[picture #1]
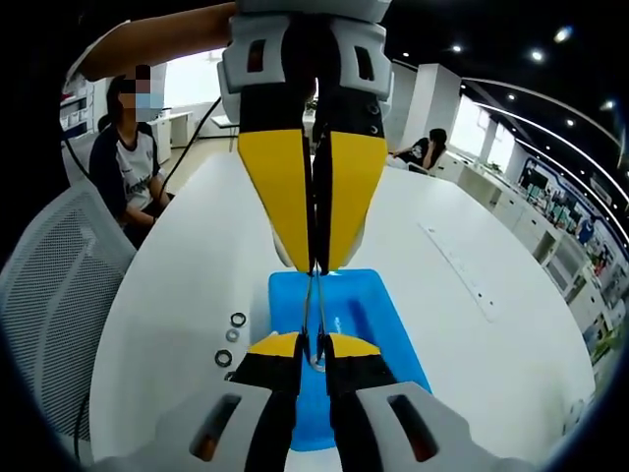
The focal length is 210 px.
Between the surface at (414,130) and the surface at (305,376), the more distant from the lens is the surface at (414,130).
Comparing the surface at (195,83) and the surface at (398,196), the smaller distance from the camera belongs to the surface at (398,196).
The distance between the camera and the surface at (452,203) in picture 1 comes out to 65.0 cm.
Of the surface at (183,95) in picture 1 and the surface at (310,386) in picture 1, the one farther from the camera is the surface at (183,95) in picture 1.
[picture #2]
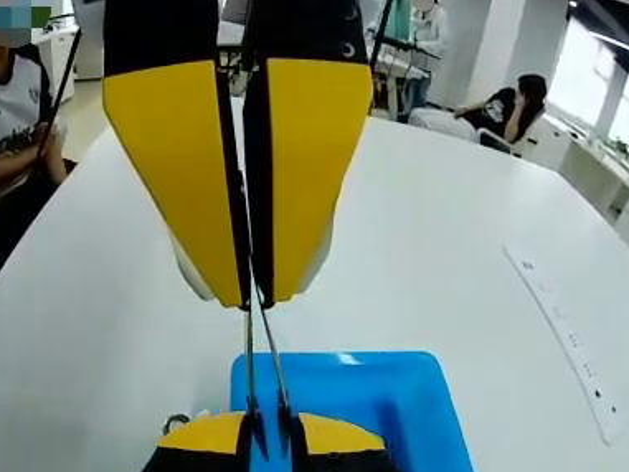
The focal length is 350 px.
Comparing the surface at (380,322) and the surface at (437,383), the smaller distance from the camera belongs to the surface at (437,383).
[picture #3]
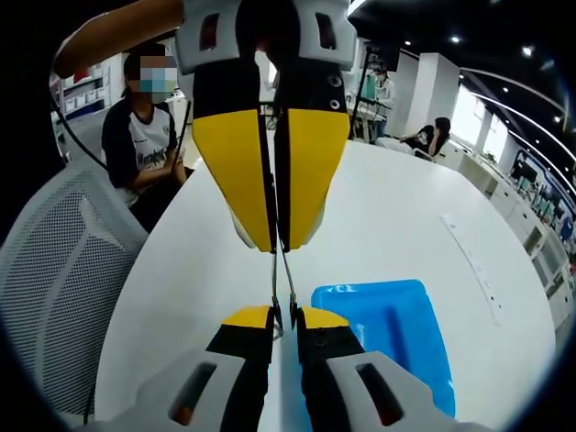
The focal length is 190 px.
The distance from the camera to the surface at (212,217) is 28.3 cm.
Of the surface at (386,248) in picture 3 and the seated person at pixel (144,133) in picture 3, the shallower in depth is the surface at (386,248) in picture 3.
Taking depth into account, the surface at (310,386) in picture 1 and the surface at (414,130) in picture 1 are 461.1 cm apart.
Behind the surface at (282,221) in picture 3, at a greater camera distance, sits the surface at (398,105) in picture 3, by 327.1 cm.
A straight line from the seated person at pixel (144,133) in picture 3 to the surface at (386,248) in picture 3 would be 84.4 cm long.
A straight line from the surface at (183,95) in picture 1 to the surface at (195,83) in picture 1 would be 38.5 cm long.
